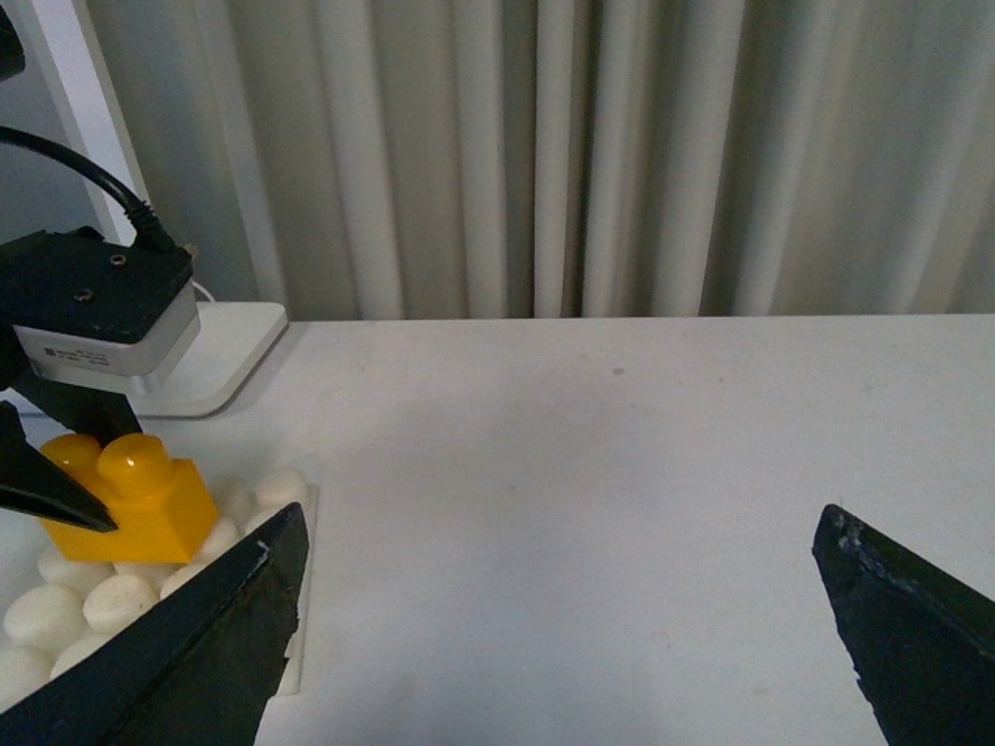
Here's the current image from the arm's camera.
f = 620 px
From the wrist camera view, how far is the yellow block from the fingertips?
21.5 cm.
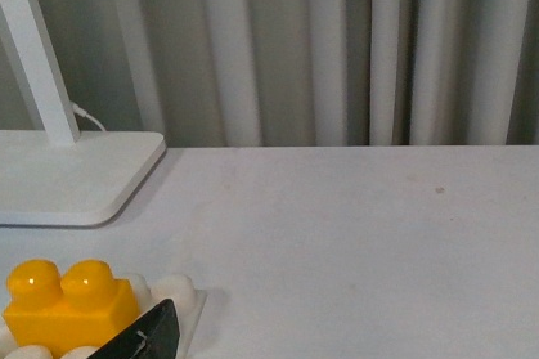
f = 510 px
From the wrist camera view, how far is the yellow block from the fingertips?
21.7 cm.
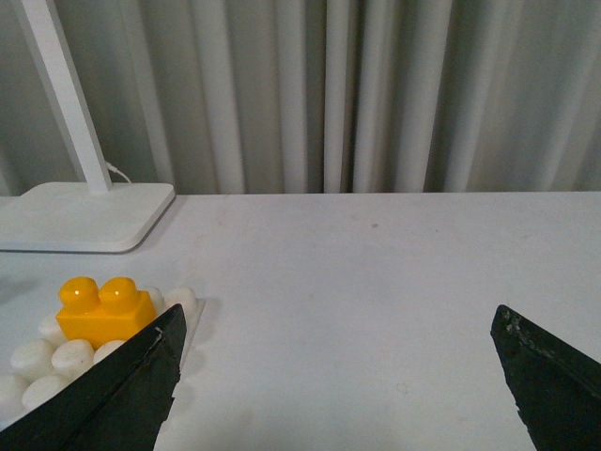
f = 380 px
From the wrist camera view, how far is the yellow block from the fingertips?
21.3 cm.
